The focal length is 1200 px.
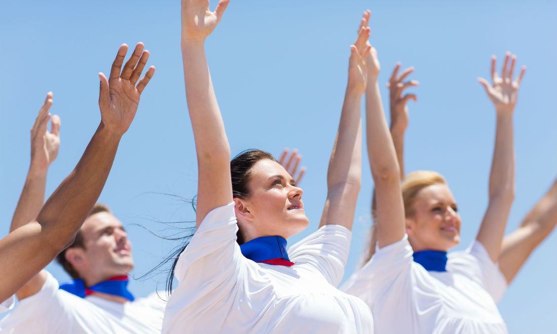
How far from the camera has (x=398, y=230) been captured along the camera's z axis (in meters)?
7.35

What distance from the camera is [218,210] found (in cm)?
462

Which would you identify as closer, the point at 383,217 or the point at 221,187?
the point at 221,187

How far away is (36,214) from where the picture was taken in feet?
23.1

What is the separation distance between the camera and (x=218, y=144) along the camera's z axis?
4.70 metres

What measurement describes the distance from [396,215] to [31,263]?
10.3 feet

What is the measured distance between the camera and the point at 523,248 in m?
10.2

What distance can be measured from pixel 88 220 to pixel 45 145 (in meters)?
1.81

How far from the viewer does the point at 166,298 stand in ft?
30.0

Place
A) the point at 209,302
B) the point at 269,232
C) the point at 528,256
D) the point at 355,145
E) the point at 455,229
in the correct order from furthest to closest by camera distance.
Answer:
the point at 528,256 > the point at 455,229 > the point at 355,145 > the point at 269,232 > the point at 209,302

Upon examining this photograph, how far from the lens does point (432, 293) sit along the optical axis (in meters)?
7.60

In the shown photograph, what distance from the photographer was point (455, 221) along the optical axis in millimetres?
8656

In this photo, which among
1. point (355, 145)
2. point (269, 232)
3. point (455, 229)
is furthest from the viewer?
point (455, 229)

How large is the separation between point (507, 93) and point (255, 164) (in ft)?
17.0

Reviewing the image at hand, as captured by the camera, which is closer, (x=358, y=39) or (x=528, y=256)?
(x=358, y=39)

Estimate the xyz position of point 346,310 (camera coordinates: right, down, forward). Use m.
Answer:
(0.28, 0.60, 4.98)

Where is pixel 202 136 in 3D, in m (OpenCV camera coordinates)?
(-0.30, -0.12, 4.68)

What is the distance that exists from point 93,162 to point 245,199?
35.2 inches

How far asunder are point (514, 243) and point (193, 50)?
5888 mm

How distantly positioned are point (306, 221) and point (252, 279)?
2.38 feet

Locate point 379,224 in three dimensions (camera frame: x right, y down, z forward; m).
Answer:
(0.63, 0.36, 7.47)

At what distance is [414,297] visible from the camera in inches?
293
